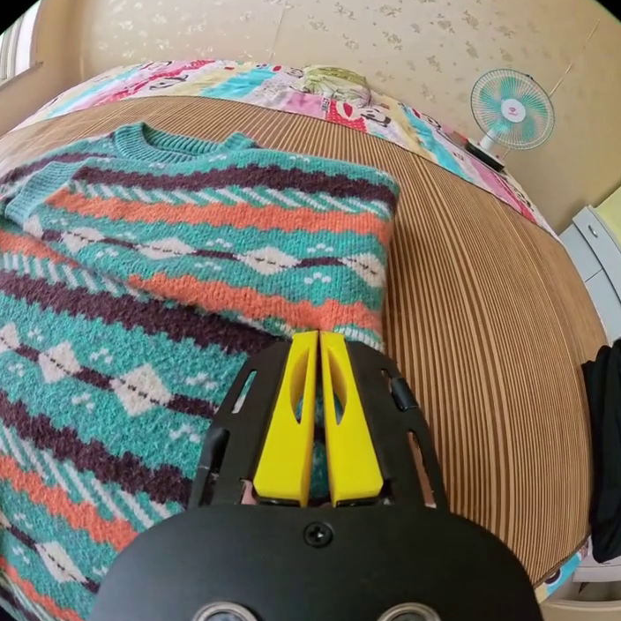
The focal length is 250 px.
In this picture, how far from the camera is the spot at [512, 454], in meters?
Roughly 0.184 meters from the viewpoint.

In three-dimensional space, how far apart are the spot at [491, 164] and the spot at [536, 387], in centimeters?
Straight line: 113.0 centimeters.

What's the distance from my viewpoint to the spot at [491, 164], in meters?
Roughly 0.858 meters.

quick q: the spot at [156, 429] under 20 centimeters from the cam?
yes

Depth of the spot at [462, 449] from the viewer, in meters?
Around 0.177 meters.

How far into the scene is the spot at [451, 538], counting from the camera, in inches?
Somewhere near 1.3 inches.

